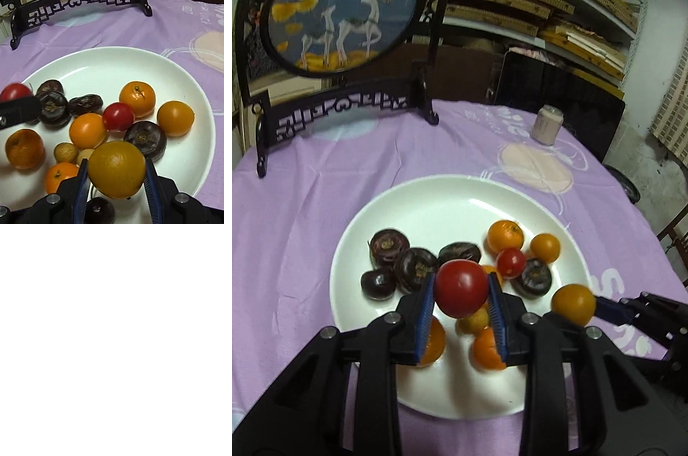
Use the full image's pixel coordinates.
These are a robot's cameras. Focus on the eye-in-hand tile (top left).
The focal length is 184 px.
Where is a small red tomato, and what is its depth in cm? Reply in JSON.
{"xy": [118, 116], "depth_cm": 16.8}
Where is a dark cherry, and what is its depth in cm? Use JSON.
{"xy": [99, 213], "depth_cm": 12.7}
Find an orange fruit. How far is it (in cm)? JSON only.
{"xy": [117, 169], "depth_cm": 9.6}
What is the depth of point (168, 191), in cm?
8.6
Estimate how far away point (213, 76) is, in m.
0.246
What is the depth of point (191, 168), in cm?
14.9
